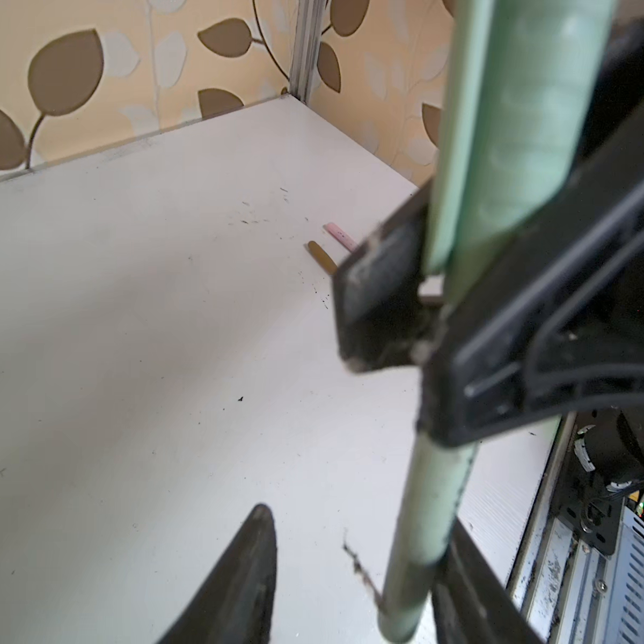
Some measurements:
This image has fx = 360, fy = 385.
- tool-frame up/down offset to the pale green pen: up: 96 millimeters
- the pale green pen L/R of the gripper: right
